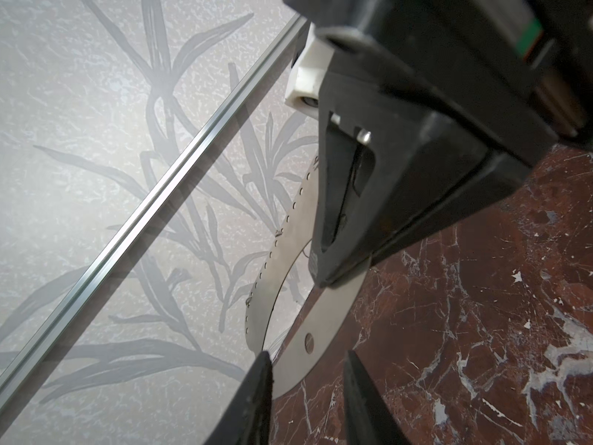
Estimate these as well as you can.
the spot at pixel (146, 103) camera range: 53.2 cm.
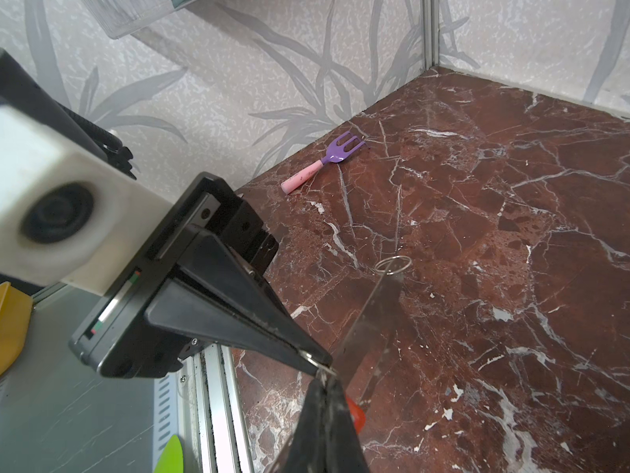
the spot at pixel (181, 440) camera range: 35.5 cm.
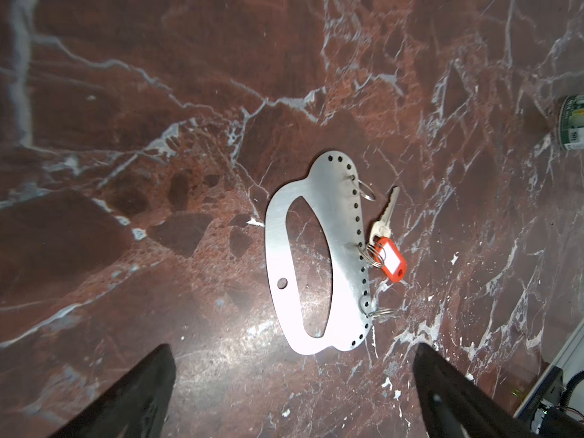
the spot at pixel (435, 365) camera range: 8.0 cm.
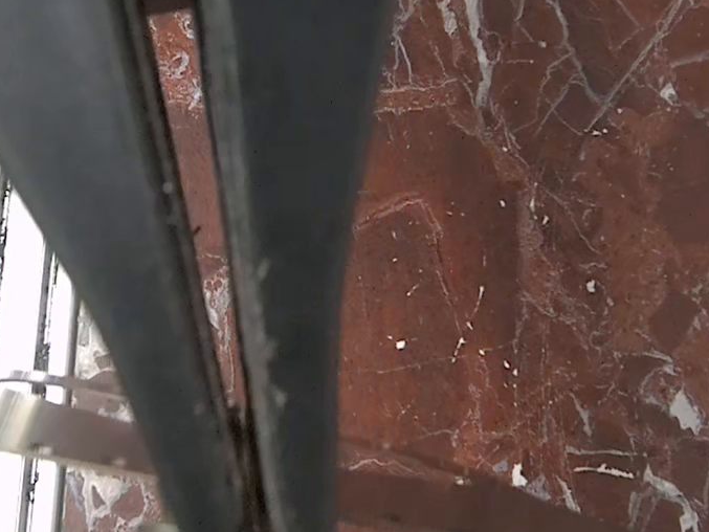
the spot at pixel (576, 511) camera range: 41.7 cm.
